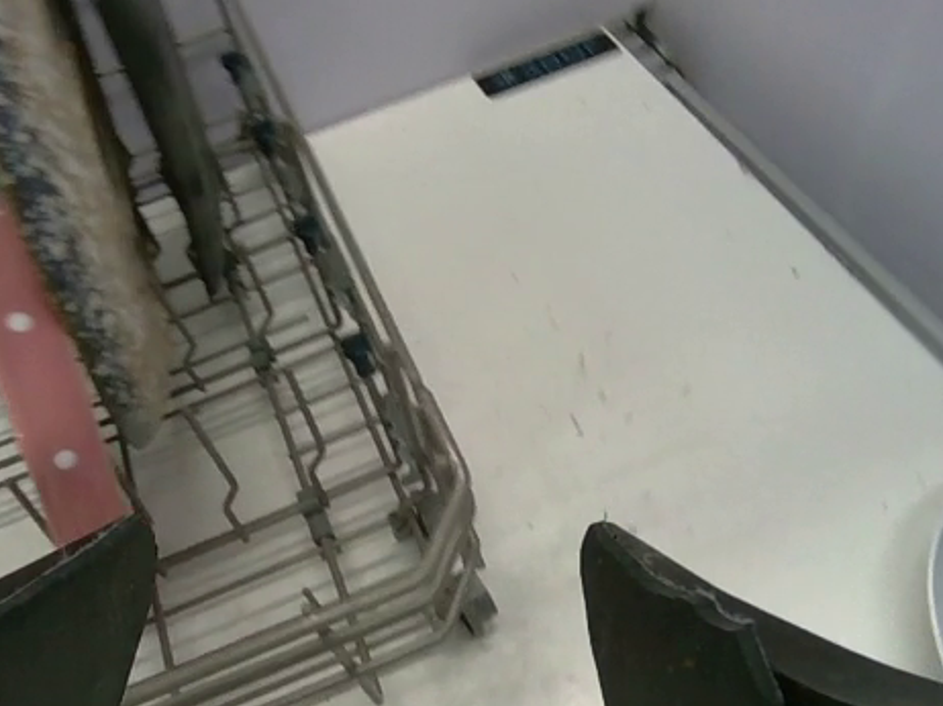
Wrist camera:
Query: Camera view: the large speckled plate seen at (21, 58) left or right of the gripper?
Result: Left.
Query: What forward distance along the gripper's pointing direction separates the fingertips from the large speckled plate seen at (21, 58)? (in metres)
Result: 0.170 metres.
